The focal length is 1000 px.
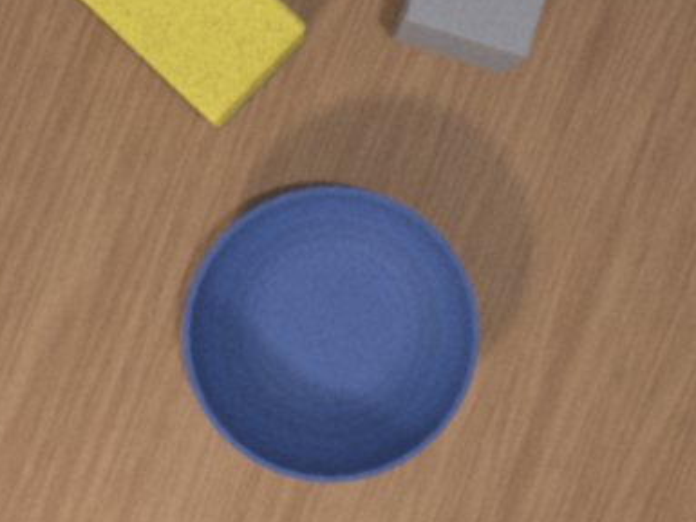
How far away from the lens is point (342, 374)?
500 millimetres

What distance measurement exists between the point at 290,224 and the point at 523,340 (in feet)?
0.43

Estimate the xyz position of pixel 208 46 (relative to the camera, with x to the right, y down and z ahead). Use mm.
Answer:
(-63, -98, 453)

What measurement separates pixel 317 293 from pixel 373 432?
73mm

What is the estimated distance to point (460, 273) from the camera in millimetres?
467

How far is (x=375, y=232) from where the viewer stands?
1.599 feet

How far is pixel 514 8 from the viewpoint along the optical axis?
44.0cm

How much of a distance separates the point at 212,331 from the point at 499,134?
0.566 ft

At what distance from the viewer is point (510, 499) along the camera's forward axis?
511 mm

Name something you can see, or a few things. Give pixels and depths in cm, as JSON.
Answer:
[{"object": "sponge", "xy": [187, 4], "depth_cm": 45.2}, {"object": "bowl", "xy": [331, 335], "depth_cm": 49.8}]

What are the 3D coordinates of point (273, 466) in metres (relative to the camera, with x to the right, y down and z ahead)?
(-0.034, 0.095, 0.468)

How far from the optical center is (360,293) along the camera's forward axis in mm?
498

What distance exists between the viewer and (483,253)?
0.50 metres

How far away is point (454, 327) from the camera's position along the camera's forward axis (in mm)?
484

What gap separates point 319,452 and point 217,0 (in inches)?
8.54
